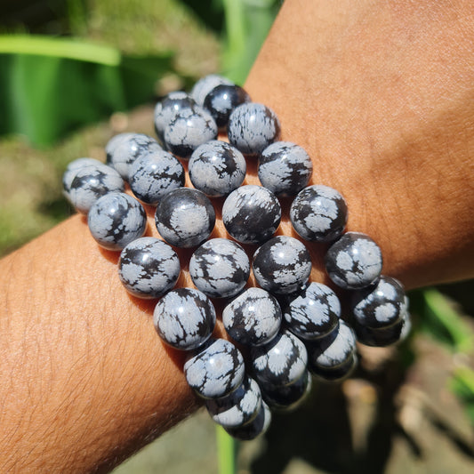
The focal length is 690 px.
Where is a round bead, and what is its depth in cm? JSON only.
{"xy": [148, 268], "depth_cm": 15.0}
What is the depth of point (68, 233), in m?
0.170
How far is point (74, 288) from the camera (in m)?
0.160
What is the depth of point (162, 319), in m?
0.151
